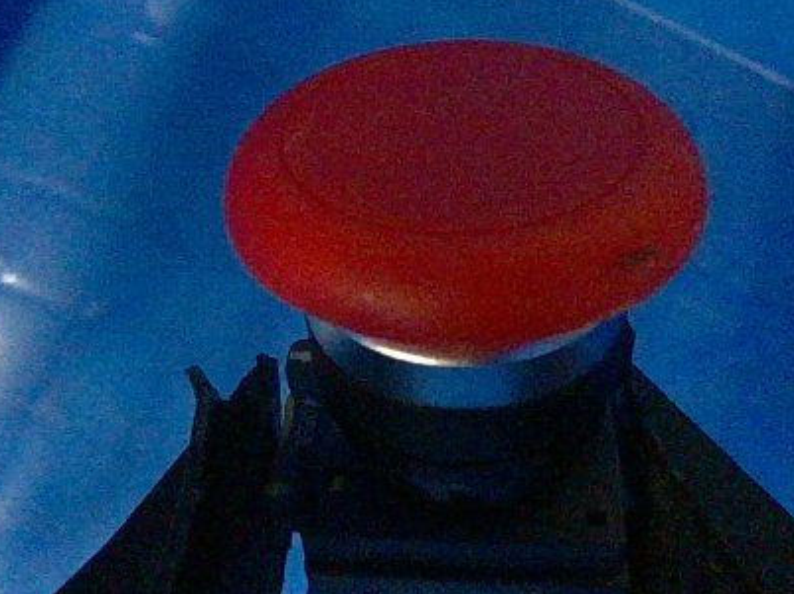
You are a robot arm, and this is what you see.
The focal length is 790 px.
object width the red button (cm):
4
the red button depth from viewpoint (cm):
6
